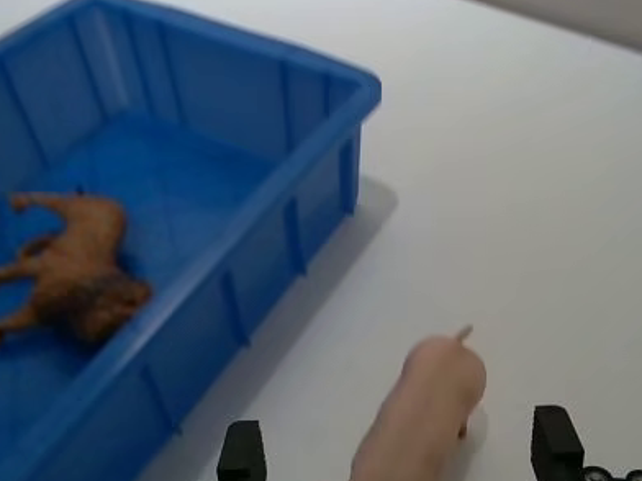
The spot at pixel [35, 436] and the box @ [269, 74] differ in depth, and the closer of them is the spot at pixel [35, 436].
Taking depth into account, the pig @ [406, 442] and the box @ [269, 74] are 19.9 centimetres apart.
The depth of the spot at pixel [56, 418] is 18.5 centimetres.
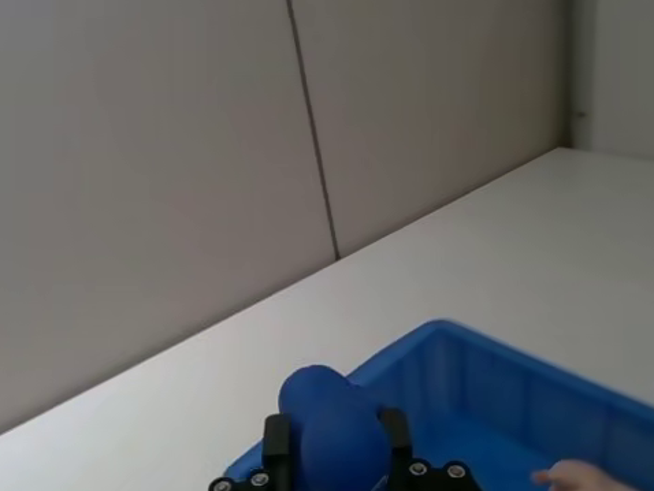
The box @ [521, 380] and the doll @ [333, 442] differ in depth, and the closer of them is the doll.
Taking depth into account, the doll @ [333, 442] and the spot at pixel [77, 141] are 35.6 centimetres apart.
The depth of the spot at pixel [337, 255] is 61.0 centimetres.
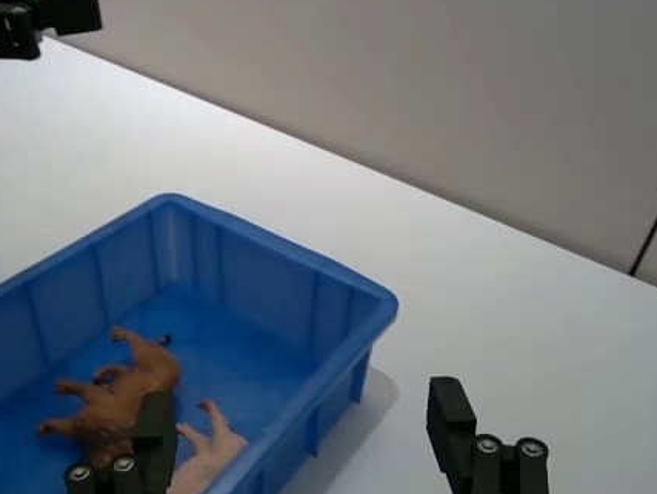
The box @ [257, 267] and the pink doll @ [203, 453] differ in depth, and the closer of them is the pink doll.
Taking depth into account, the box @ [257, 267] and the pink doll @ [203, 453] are 12.4 centimetres apart.
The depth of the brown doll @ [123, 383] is 31.8 centimetres.
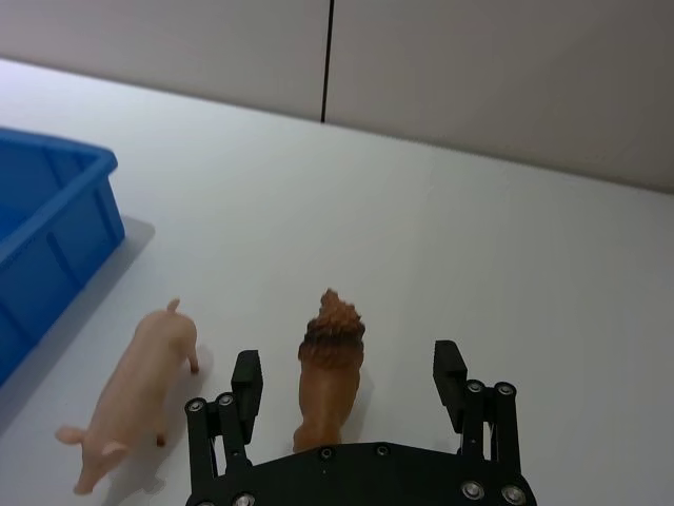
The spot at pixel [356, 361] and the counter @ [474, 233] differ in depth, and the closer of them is the spot at pixel [356, 361].
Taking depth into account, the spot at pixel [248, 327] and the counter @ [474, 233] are 21.2 centimetres apart.
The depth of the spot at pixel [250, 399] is 15.2 centimetres.
